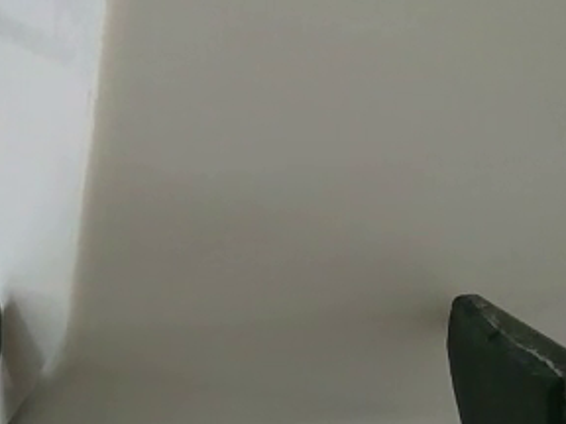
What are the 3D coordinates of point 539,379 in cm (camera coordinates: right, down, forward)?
(3.3, 2.1, 9.9)

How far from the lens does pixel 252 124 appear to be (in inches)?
4.56

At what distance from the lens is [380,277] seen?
136mm

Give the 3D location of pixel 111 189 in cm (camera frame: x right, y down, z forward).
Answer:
(-2.5, -0.3, 11.1)

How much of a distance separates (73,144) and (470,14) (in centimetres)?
6.9

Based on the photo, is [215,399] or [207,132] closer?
[207,132]

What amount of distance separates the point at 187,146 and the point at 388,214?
1.50 inches

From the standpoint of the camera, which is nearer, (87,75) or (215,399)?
(87,75)

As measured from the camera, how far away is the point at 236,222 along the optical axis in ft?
0.392

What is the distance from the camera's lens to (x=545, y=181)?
145mm

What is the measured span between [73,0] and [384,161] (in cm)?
5.5

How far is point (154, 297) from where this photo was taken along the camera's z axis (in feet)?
0.392

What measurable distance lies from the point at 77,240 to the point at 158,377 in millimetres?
30

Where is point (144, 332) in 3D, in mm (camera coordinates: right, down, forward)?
(-22, 19, 122)

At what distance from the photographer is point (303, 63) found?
118mm

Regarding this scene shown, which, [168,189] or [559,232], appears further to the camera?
[559,232]

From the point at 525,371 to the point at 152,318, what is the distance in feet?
0.184

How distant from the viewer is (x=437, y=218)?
136 mm

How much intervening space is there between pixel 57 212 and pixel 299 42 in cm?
4.5

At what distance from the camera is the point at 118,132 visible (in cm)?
10.9

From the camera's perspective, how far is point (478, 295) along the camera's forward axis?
13.9cm
